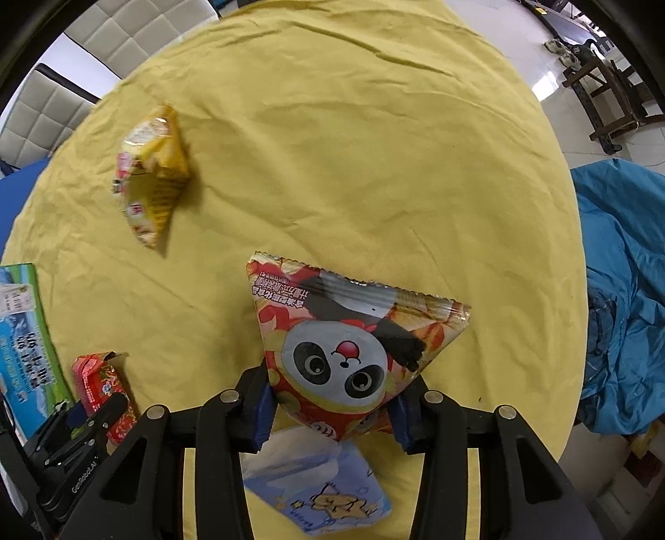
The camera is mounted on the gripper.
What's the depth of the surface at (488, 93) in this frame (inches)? 5.1
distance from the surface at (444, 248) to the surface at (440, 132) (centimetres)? 7.7
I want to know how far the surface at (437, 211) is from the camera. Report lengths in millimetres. 141
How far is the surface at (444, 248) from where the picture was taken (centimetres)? 14.1
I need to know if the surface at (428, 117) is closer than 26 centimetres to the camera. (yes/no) yes
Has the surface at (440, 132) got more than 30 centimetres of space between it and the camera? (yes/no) no
